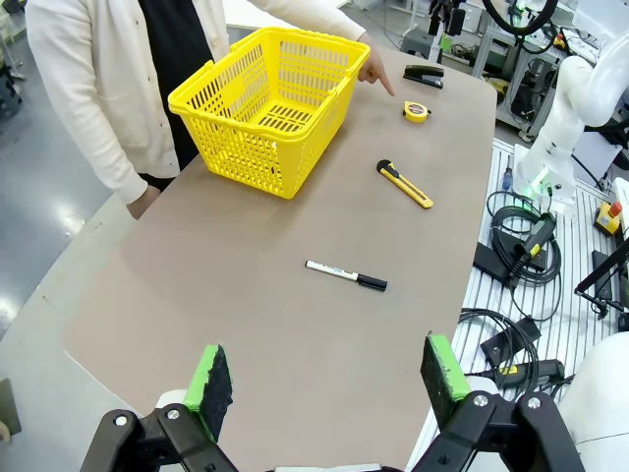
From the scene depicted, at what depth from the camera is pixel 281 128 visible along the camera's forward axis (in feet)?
2.53

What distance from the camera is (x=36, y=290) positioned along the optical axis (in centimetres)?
147.7

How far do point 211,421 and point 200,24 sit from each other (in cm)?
78.4

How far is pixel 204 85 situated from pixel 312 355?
503 mm

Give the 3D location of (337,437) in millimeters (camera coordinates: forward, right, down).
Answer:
(436, 34, 270)

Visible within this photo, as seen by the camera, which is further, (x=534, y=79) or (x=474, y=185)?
(x=534, y=79)

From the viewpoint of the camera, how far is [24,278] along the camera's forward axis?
4.932 feet

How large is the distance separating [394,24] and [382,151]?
341.1cm

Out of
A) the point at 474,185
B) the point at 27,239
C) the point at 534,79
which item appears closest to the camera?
the point at 474,185

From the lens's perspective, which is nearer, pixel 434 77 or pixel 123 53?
pixel 123 53

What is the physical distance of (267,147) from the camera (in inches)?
21.00

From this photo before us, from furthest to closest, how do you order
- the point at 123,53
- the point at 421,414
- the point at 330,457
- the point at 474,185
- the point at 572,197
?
the point at 572,197 > the point at 474,185 > the point at 123,53 > the point at 421,414 > the point at 330,457

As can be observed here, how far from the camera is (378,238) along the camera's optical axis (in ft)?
2.04

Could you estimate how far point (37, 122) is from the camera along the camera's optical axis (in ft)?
7.40

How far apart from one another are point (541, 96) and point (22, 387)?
12.202ft

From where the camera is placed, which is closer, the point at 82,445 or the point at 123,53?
the point at 123,53

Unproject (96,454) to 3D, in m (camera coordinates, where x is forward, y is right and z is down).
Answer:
(0.069, -0.057, 0.057)

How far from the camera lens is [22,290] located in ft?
4.80

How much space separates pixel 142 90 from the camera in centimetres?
59.6

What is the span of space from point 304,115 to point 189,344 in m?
0.56

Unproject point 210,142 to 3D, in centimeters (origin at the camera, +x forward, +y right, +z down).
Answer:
(59.0, -17.9, -17.1)

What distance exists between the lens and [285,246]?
604 millimetres

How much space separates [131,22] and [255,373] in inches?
24.58
